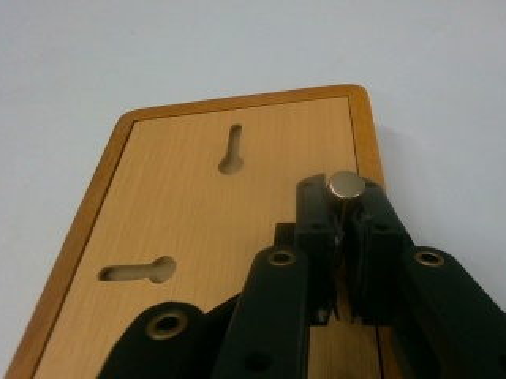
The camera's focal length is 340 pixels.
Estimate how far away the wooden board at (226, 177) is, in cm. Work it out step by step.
True span ≈ 13.8 cm
Opposite edges: (49, 280), (365, 97)
Span in the image = √((365 - 49)² + (280 - 97)²) = 365 px
Distance from the camera = focal length · true span / span in the image = 340 · 13.8 / 365 = 12.9 cm
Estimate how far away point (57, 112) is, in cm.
20.7
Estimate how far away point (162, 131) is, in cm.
15.1
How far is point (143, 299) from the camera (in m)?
0.096
